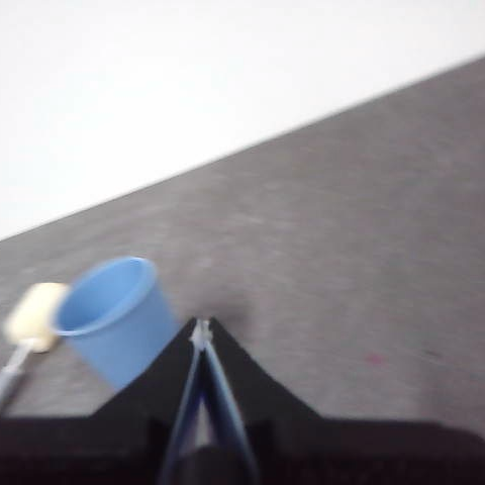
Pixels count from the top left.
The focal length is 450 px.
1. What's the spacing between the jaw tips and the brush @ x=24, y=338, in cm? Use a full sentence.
Measured at the fingertips, my distance to the brush @ x=24, y=338 is 39.1 cm.
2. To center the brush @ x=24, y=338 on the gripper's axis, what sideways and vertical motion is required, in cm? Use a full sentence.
To line the gripper up with the brush @ x=24, y=338 in its own frame, it should move 18.3 cm to the left and 19.2 cm down.
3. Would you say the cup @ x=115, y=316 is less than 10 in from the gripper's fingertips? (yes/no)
yes
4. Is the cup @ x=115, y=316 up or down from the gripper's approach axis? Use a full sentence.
To aim directly at the cup @ x=115, y=316, the end effector must shift, in its own frame, down.
